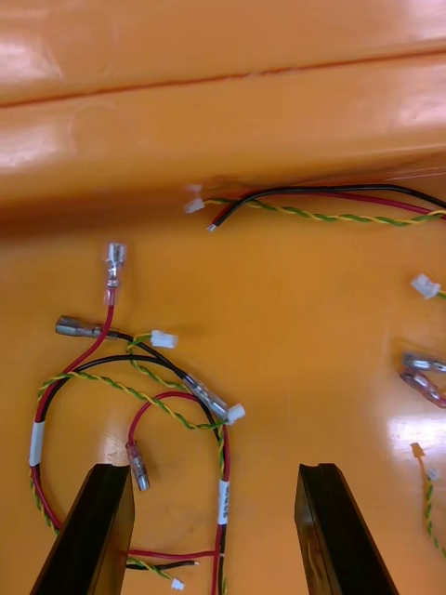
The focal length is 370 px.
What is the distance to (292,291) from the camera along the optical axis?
0.446 ft

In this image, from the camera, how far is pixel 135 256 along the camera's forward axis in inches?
5.26

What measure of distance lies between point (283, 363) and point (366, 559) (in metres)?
0.08

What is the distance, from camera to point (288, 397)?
149 mm

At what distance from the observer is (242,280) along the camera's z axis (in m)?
0.14

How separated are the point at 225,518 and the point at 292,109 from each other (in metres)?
0.17

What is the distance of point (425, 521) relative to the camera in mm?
165

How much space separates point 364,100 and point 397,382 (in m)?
0.12

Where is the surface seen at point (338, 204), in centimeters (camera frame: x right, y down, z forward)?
(4.3, -3.2, 12.7)

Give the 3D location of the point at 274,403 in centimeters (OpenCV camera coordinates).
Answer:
(2.4, 4.3, 14.9)

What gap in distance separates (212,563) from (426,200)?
185mm

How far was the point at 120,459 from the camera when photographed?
0.16 m

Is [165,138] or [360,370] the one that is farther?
[360,370]

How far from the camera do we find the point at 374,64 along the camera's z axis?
6.0 cm

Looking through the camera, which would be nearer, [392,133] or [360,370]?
[392,133]

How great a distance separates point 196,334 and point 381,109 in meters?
0.10

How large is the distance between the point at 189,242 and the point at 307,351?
0.06 meters

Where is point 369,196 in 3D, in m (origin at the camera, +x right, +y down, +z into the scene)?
(0.053, -0.035, 0.126)

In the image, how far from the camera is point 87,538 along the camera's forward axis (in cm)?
7.9

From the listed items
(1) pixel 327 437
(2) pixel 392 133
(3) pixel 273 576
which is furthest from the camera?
(3) pixel 273 576

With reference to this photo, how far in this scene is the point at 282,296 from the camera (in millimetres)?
137

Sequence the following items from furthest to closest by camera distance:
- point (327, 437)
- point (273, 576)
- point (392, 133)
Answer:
point (273, 576) → point (327, 437) → point (392, 133)

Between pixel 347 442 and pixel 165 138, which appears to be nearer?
pixel 165 138
